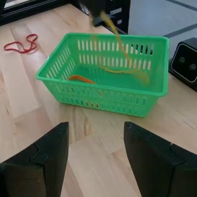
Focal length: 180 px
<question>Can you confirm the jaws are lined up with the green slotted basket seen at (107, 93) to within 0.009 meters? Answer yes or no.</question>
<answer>no</answer>
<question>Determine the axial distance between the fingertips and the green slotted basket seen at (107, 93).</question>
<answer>roughly 0.095 meters</answer>
